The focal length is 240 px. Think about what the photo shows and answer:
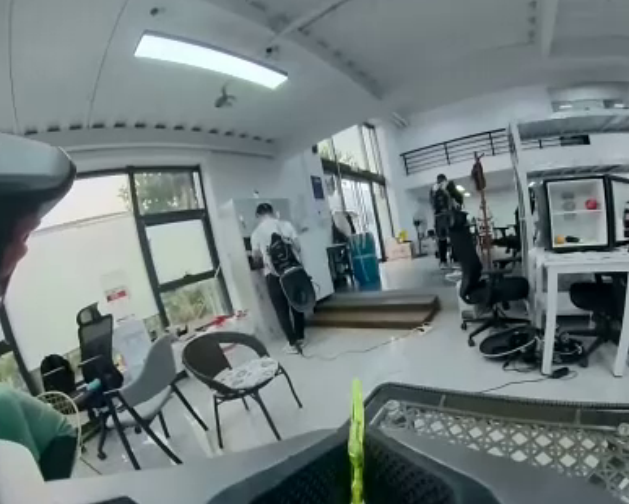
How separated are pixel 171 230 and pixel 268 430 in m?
2.70

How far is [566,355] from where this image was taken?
0.97 metres

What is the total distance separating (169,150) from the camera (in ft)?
9.66

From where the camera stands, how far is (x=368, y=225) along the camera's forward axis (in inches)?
234.54

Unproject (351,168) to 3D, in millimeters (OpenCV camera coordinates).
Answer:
(835, -2004, 5847)

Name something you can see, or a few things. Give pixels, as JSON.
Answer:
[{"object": "star stick", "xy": [358, 438]}]

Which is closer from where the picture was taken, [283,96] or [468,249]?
[468,249]

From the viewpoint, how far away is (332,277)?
4398 mm

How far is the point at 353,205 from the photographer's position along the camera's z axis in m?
5.80

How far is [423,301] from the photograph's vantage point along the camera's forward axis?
249.3cm

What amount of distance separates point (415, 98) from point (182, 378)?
4174 millimetres

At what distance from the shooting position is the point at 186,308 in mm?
3008

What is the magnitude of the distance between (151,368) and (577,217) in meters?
2.64

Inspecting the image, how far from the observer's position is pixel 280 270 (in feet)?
8.04

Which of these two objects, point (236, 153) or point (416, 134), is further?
point (416, 134)

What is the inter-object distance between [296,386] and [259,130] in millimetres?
3284

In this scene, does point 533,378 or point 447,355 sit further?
point 447,355

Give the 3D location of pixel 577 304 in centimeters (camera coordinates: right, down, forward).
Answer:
(177.7, 25.4, 107.1)
